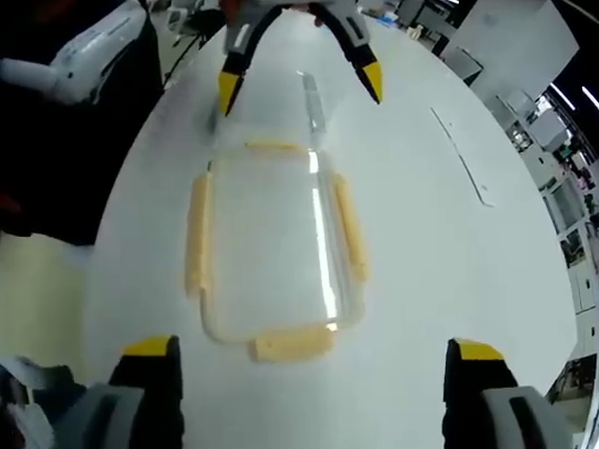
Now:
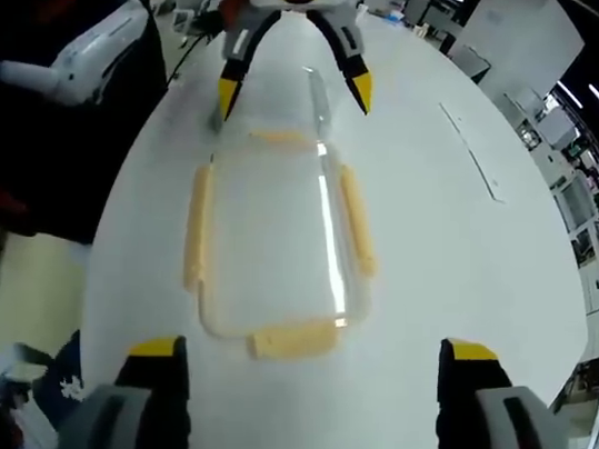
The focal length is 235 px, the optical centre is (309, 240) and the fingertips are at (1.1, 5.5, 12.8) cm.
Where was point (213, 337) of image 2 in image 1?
[216, 342]
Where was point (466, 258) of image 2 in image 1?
[456, 262]
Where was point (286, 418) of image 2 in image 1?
[285, 418]
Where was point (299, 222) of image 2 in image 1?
[294, 230]
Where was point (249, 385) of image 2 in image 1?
[250, 387]
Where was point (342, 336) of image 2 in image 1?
[337, 339]
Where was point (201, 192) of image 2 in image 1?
[200, 201]
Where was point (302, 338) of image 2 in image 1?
[300, 341]
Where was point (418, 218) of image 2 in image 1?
[409, 224]
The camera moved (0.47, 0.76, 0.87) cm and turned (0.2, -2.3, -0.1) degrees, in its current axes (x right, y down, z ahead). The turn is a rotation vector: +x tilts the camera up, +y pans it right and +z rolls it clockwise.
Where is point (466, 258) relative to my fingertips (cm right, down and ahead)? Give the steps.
Match in image 1: (456, 262)
Lens distortion: too large to triangulate
Depth by eye ~ 24.5 cm
Right of the camera ~ 19.4 cm
Down from the camera ~ 2.2 cm
Offset = (right, down, depth) - fingertips = (19.4, 2.2, 24.5) - (1.1, 5.5, 12.8) = (18.3, -3.3, 11.7) cm
Between the fingers? no
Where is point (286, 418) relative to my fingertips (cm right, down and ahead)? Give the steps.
Match in image 1: (285, 418)
Lens distortion: too large to triangulate
Depth by eye ~ 14.2 cm
Right of the camera ~ -1.8 cm
Down from the camera ~ 13.7 cm
Offset = (right, down, depth) - fingertips = (-1.8, 13.7, 14.2) - (1.1, 5.5, 12.8) = (-2.9, 8.2, 1.4) cm
Between the fingers? no
